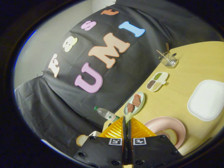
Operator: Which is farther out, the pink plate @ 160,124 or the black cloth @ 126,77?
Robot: The black cloth
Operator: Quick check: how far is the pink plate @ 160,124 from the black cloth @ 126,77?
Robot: About 647 mm
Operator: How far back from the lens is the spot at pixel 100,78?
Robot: About 822 mm
